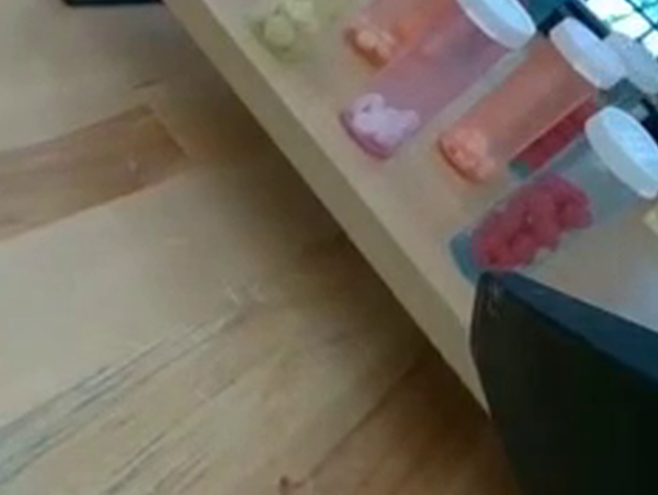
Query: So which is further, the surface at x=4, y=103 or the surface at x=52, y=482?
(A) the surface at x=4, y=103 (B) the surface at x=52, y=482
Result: A
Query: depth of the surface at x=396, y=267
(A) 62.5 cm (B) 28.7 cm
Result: B
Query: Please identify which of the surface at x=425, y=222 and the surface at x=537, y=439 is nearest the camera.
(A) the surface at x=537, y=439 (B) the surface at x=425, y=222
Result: A
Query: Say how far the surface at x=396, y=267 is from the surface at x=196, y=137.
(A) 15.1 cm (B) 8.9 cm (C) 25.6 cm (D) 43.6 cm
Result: B
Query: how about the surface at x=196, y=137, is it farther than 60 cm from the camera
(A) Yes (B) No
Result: B
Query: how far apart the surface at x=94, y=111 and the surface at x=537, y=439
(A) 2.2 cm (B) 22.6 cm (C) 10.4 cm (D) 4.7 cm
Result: B
